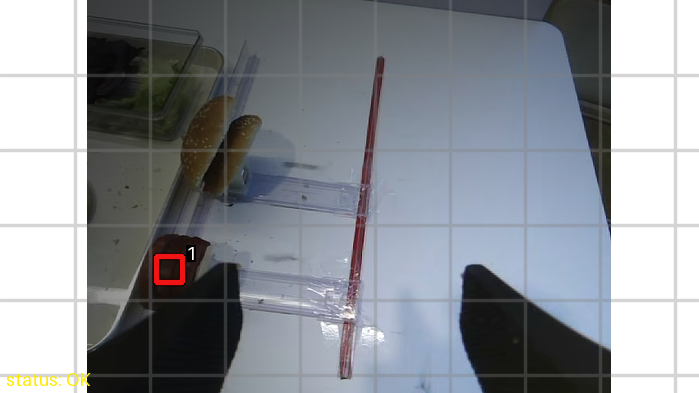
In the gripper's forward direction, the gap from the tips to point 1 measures 17.7 cm.
